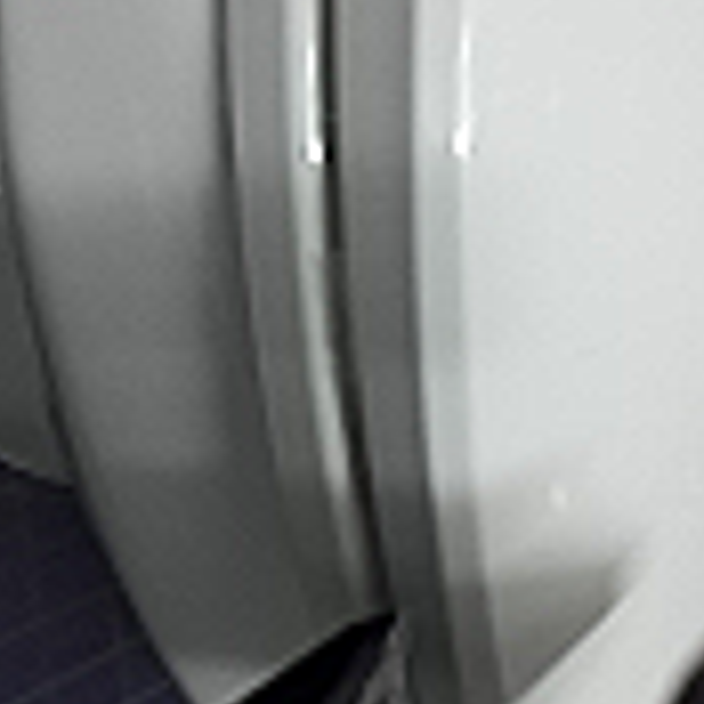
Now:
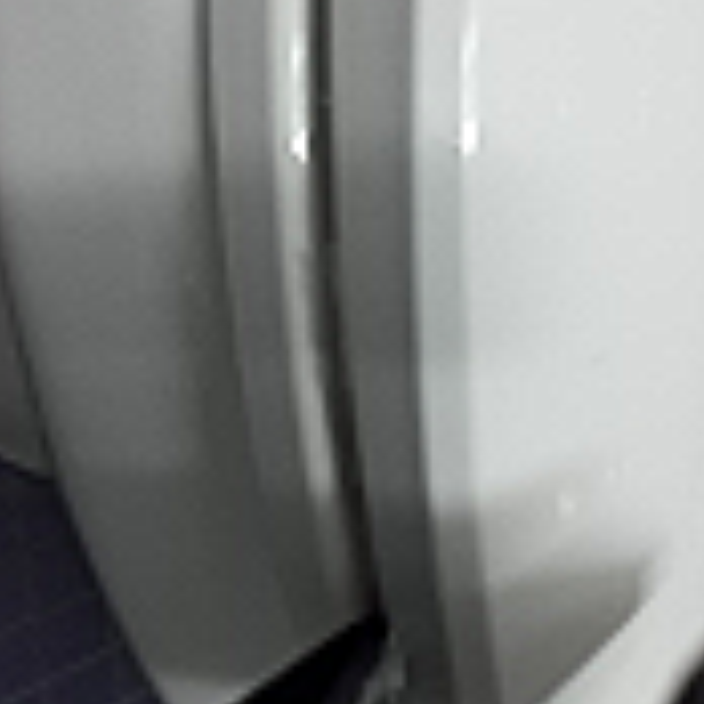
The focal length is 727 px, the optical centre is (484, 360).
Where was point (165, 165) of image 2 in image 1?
[185, 182]
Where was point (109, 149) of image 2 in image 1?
[131, 167]
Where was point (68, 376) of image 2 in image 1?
[92, 379]
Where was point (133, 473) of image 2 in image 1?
[154, 470]
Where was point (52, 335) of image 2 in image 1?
[77, 341]
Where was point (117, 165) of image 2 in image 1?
[138, 182]
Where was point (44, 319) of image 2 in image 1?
[69, 326]
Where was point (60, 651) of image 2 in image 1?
[66, 652]
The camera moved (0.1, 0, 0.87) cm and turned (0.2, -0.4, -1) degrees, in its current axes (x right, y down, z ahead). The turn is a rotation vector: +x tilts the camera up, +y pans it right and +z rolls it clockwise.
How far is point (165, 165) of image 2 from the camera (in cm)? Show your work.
Same point in image 1: (185, 182)
Lens distortion: small
With the camera's turn undone = (185, 182) rotated by (-0.2, 0.4, 1) degrees = (194, 180)
Parallax in x = 194 - 165 = 29 px
Pixels from centre = 194 - 484 = -290 px
Depth = (focal length · move right - pixels from centre · move ahead) / parallax = (727 · 0.1 - (-290) · 0.87) / 29 = (72.7 - (-252.3)) / 29 = 325 / 29 = 11.2 cm
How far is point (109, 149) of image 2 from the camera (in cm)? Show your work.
Same point in image 1: (131, 167)
Lens distortion: small
With the camera's turn undone = (131, 167) rotated by (-0.2, 0.4, 1) degrees = (141, 164)
Parallax in x = 141 - 109 = 32 px
Pixels from centre = 141 - 484 = -343 px
Depth = (focal length · move right - pixels from centre · move ahead) / parallax = (727 · 0.1 - (-343) · 0.87) / 32 = (72.7 - (-298.41)) / 32 = 371.11 / 32 = 11.6 cm
